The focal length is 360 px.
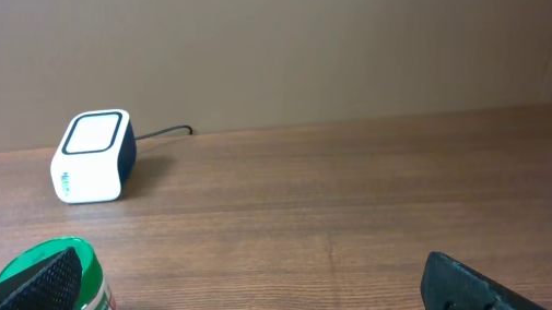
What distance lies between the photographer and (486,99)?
2.099ft

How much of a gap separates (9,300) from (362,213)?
378 mm

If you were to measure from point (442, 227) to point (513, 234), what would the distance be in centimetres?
6.4

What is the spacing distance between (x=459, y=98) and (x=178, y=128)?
0.50m

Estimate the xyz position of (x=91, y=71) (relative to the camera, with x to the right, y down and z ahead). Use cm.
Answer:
(-31.1, -14.0, 56.8)

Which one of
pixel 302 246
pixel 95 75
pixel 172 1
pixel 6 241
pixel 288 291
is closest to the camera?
pixel 288 291

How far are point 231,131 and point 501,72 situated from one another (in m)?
0.47

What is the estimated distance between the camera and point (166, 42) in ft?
1.81

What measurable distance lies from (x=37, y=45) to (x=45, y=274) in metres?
0.61

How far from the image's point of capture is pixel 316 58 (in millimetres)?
583

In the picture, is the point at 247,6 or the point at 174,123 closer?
the point at 247,6

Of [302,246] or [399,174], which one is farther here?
[399,174]

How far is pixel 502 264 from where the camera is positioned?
33.6 cm

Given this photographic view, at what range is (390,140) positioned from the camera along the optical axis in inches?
22.35

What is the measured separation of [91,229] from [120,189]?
0.212 ft

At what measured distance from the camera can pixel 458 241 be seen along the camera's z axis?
0.36 meters

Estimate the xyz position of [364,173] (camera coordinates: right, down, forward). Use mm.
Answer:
(118, 24, 487)

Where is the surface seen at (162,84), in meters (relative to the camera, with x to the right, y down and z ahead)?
(-0.194, -0.120, 0.588)

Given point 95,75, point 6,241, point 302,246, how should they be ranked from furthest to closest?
point 95,75
point 6,241
point 302,246

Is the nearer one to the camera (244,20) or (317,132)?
(244,20)

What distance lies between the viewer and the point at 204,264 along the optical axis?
0.35 m

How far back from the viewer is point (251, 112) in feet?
2.05

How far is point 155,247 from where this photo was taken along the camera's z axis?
0.38 m
